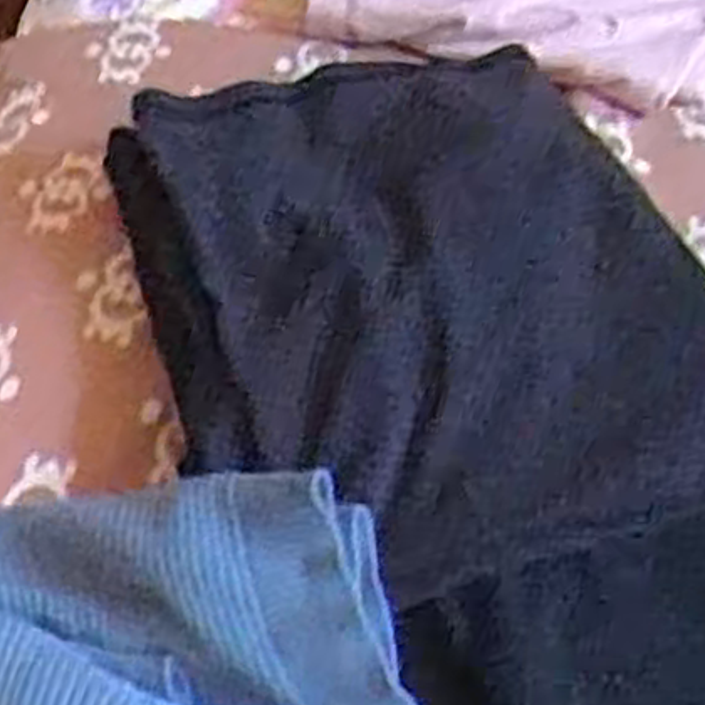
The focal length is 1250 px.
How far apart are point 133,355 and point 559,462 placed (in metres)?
0.226

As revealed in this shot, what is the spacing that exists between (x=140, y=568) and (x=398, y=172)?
0.861ft

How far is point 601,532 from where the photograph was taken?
48.2 centimetres

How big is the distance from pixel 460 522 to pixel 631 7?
1.429 feet

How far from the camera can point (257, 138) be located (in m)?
0.649

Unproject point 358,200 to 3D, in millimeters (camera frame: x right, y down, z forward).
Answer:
(3, -76, 625)

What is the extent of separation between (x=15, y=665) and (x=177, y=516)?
0.082 metres

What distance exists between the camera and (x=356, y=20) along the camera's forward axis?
30.74 inches

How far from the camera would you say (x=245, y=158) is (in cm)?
64.6

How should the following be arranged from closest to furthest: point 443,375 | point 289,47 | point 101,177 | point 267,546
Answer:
point 267,546, point 443,375, point 101,177, point 289,47

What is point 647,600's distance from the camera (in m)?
0.469

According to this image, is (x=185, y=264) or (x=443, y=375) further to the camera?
(x=185, y=264)

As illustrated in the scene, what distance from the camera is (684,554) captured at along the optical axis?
0.478m

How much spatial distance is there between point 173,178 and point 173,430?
5.69 inches

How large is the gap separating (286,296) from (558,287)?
125mm

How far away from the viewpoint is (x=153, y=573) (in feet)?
1.571

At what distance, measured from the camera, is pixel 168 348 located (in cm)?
60.2

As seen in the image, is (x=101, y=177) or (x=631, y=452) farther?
(x=101, y=177)

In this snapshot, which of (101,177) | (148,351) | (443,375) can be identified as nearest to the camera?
(443,375)

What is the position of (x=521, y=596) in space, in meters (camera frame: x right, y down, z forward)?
(0.063, 0.091, 0.473)

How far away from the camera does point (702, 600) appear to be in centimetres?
46.7

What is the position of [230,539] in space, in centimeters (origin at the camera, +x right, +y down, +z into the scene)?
(-4.6, 7.0, 46.7)
